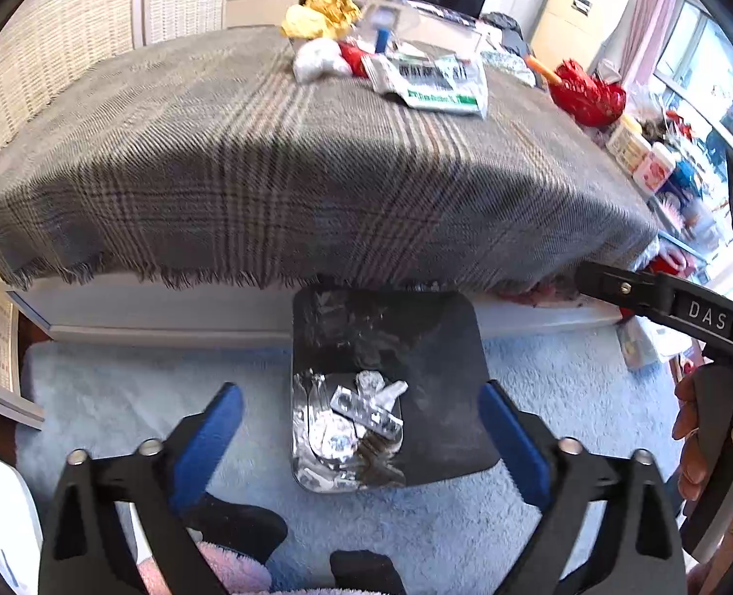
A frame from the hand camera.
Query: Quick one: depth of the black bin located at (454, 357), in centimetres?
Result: 28.4 cm
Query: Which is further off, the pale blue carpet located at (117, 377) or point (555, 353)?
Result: point (555, 353)
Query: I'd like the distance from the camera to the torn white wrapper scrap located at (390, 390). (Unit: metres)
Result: 0.254 m
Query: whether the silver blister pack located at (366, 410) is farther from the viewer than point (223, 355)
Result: no
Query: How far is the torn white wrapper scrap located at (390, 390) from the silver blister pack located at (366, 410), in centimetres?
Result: 2.9 cm
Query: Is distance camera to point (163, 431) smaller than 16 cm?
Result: no
